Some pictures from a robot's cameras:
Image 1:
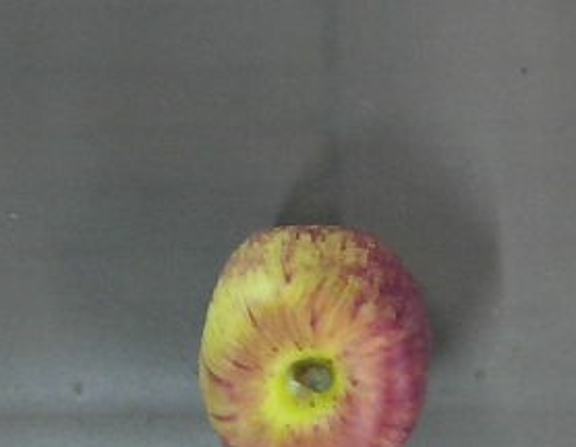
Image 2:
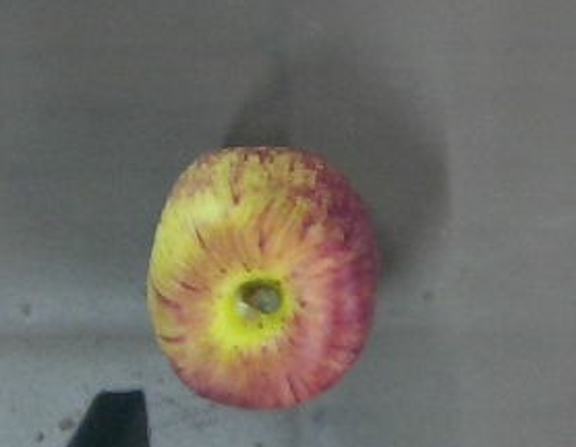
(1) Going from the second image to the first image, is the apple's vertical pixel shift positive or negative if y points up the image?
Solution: Negative
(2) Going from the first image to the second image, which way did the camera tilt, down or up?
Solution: Down
